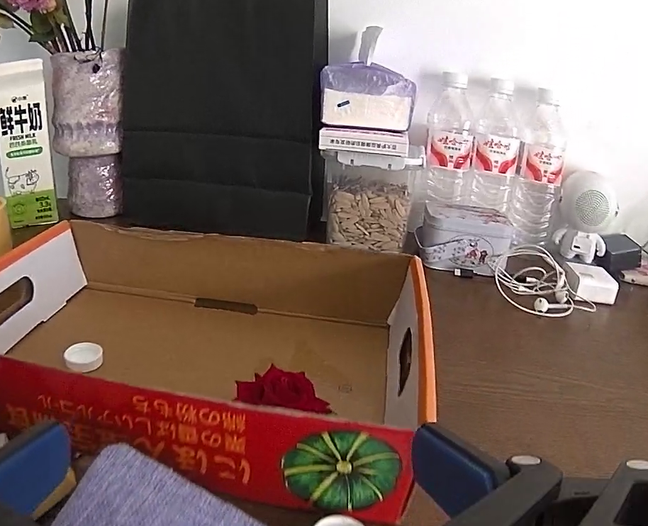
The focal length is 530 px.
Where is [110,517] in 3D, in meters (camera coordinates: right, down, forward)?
(-0.084, 0.103, 0.183)

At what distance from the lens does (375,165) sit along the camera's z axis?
0.583 metres

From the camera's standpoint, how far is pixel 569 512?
79 mm

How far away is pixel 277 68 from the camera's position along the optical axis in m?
0.585

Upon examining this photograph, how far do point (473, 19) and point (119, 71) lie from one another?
0.471 m

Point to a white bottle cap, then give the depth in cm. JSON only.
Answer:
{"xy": [83, 356], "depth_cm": 36.4}

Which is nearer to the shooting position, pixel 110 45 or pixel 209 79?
pixel 209 79

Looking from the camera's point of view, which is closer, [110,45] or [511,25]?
[511,25]

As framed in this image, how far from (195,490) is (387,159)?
44.4 centimetres

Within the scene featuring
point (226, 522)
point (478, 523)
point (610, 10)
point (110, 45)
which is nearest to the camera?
point (478, 523)

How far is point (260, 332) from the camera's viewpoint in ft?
1.438

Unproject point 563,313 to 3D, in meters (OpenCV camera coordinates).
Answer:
(0.263, 0.050, 0.530)

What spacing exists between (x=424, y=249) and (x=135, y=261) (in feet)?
1.057

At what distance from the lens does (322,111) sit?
22.49 inches

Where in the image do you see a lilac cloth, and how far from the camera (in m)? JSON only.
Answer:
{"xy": [170, 514], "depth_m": 0.192}

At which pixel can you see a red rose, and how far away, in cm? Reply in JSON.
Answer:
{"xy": [279, 390], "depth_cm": 30.8}

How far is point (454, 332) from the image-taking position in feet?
1.544

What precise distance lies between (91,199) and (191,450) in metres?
0.542

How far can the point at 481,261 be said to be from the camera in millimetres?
601

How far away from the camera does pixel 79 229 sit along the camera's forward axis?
0.465m
